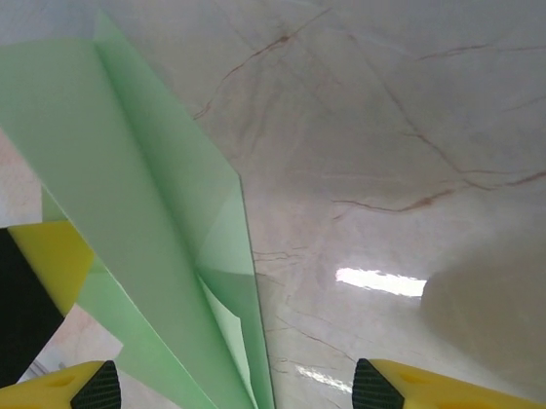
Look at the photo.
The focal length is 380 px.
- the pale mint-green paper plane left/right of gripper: left
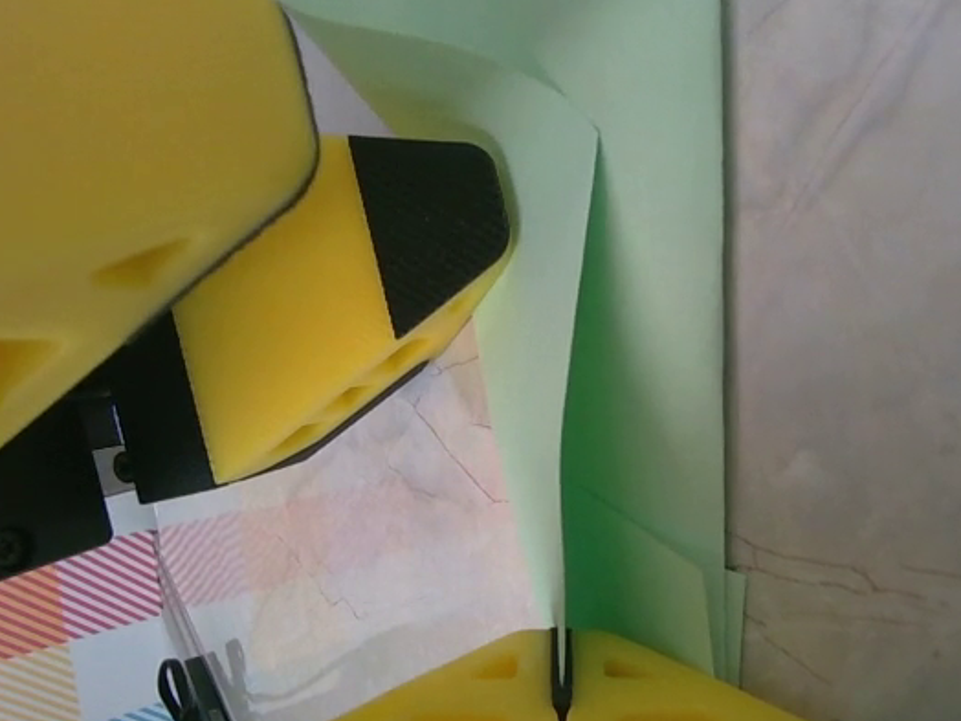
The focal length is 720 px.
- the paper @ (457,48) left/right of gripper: left
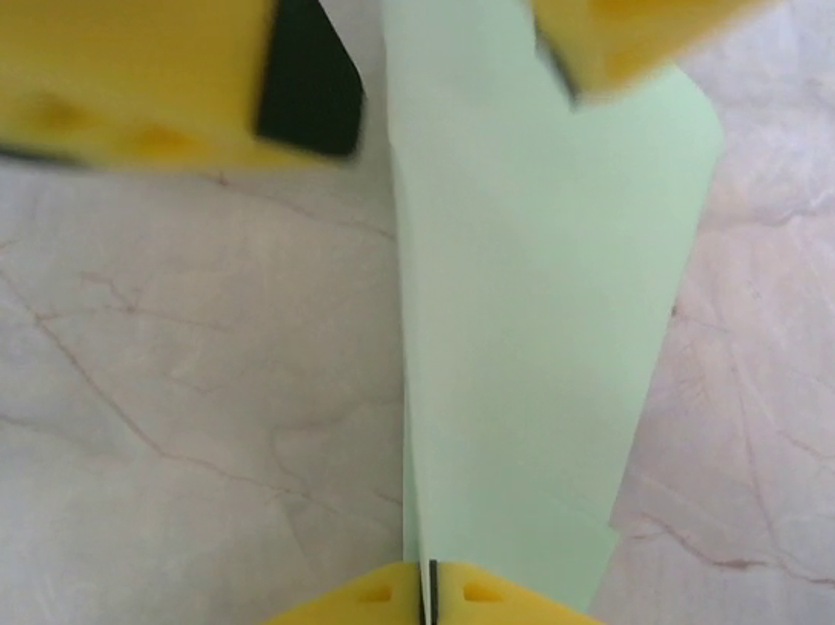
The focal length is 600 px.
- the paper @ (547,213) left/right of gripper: right
